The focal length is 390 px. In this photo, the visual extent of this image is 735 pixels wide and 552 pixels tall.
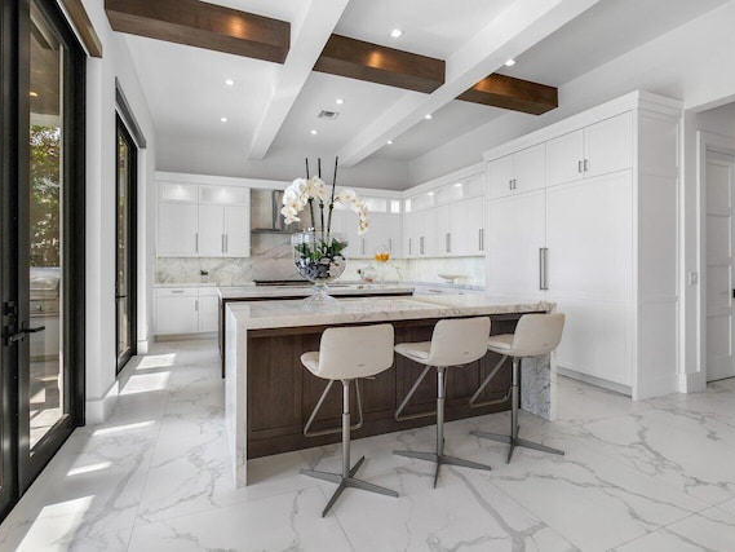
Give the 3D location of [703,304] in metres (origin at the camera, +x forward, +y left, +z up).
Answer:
(3.76, -3.13, -0.27)

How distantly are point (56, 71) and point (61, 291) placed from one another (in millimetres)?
1374

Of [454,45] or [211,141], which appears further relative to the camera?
[211,141]

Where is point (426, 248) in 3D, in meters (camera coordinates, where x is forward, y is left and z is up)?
(6.78, -1.02, 0.46)

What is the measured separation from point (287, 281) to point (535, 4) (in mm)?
5226

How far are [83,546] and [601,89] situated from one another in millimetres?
5387

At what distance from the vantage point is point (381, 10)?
318cm

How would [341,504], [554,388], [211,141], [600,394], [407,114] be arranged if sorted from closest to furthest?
[341,504] → [554,388] → [600,394] → [407,114] → [211,141]

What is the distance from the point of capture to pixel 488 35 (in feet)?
10.9

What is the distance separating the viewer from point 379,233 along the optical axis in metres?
7.32

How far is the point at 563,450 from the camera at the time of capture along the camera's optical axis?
2455mm

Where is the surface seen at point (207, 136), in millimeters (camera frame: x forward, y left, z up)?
(6230, 2575, 2240)

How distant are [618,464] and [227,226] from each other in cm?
573

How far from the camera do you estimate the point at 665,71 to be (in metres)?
3.70

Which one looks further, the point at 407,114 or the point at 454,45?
the point at 407,114

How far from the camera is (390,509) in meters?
1.83

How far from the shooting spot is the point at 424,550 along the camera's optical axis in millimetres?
1575

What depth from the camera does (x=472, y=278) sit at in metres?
6.21

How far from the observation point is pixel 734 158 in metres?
4.08

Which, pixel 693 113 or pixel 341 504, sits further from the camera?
pixel 693 113

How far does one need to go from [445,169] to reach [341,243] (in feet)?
15.5

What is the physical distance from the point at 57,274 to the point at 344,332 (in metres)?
1.94

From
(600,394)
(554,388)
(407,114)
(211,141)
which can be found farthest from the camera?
(211,141)
